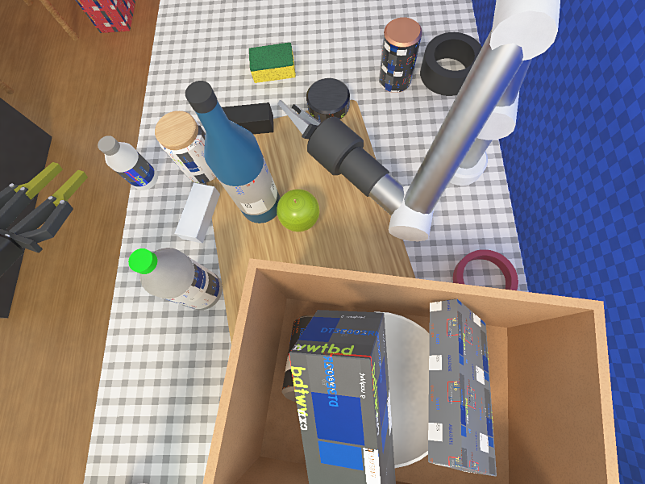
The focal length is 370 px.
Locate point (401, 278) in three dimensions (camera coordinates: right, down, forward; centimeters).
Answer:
(8.7, 4.0, 40.1)

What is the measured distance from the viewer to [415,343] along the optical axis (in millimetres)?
476

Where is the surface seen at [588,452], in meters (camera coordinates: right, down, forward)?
(0.263, 0.208, 0.360)

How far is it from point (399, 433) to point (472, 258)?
29.8 centimetres

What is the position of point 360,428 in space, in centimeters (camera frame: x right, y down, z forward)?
(3.0, 14.7, 28.7)

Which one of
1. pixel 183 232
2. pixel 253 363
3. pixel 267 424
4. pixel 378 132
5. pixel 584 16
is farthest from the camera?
pixel 584 16

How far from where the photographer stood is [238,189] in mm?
538

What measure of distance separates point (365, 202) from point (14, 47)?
2.050 metres

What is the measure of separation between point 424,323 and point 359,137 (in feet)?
1.039

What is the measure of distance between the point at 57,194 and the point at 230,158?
19.9cm

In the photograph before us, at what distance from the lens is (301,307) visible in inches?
24.24

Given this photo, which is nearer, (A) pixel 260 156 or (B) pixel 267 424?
(A) pixel 260 156

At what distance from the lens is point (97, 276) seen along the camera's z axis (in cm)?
134.7

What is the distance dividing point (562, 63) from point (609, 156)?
285 mm

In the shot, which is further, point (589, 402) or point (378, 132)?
point (378, 132)

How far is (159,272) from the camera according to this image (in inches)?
18.44

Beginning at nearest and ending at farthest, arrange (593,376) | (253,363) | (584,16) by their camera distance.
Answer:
1. (593,376)
2. (253,363)
3. (584,16)

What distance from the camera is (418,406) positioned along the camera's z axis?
0.467m

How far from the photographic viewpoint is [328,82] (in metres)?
0.716

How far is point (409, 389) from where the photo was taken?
18.78 inches

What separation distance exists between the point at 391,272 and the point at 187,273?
0.328 m

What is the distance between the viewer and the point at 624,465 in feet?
2.312
